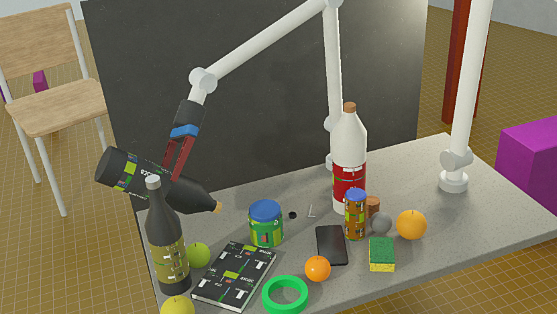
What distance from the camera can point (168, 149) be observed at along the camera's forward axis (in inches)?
54.67

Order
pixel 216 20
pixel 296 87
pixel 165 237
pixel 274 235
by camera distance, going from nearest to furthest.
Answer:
pixel 165 237 < pixel 274 235 < pixel 216 20 < pixel 296 87

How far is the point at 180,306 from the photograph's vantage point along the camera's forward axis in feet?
3.723

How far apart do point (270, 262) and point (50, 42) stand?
187.2 cm

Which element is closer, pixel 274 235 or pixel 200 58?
pixel 274 235

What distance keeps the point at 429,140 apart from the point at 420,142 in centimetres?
3.0

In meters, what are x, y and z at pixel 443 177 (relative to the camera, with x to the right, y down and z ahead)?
(0.463, 0.058, 1.512)

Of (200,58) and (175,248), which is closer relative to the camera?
(175,248)

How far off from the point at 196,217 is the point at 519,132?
1.313m

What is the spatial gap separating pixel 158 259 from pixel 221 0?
732mm

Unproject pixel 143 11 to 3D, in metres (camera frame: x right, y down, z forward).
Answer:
(-0.357, -0.387, 1.438)

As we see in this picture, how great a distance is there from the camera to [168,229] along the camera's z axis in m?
1.152

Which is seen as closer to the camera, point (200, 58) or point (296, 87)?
point (200, 58)

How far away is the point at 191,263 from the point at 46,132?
4.525ft

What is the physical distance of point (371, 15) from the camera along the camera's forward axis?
1682 millimetres

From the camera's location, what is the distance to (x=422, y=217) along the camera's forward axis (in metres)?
1.330

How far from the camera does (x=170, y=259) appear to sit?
1.190 metres

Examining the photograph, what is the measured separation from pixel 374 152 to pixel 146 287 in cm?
107.5

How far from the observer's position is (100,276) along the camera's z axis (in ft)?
7.295

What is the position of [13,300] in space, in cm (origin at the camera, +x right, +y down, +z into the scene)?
(-103.7, 56.0, 214.0)

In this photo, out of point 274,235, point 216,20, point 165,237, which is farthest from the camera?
point 216,20

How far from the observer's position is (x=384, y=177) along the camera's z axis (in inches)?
62.61

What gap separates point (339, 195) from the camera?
1431mm
